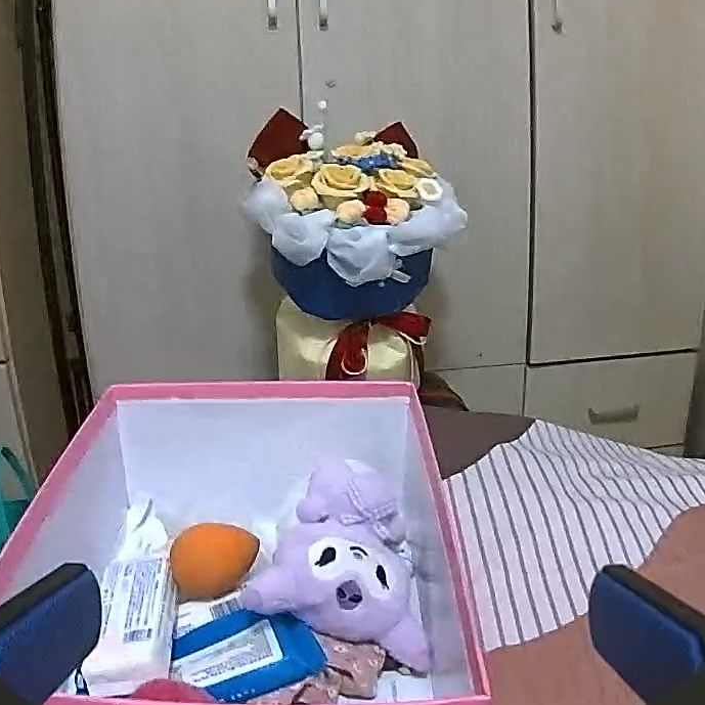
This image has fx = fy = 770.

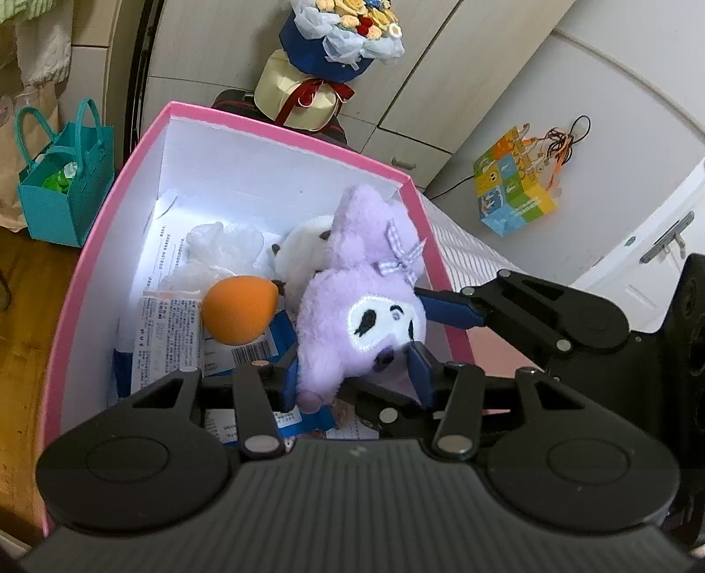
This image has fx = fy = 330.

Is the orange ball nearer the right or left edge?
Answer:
left
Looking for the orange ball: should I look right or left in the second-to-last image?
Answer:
left
